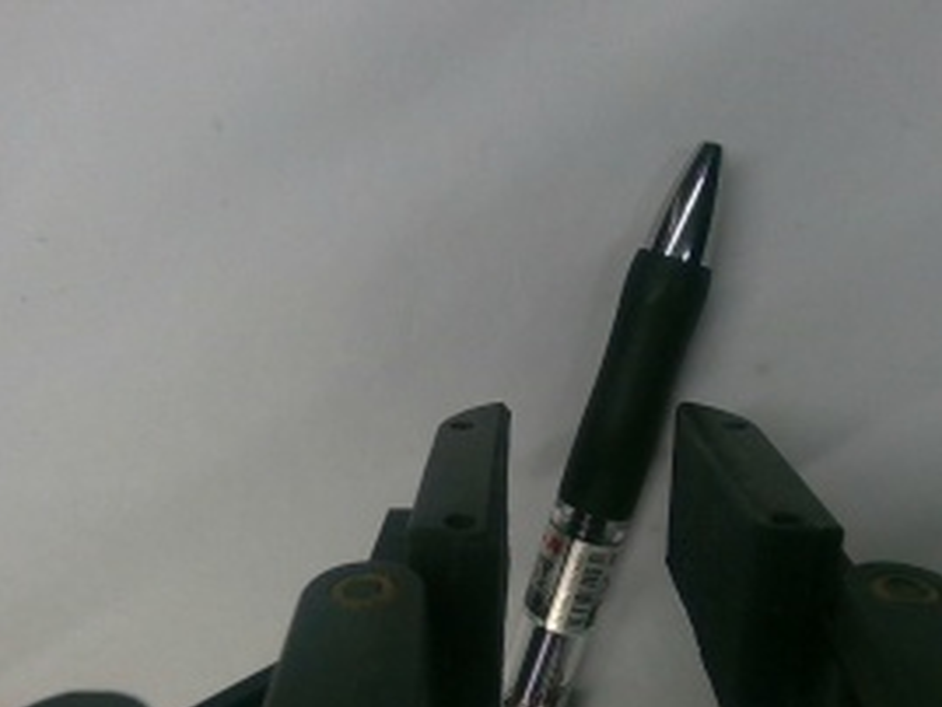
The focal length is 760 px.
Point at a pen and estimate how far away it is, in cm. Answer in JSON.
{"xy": [663, 295], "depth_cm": 10.2}
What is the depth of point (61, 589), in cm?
14.7
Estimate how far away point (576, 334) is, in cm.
11.5
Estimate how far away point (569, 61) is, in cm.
10.9
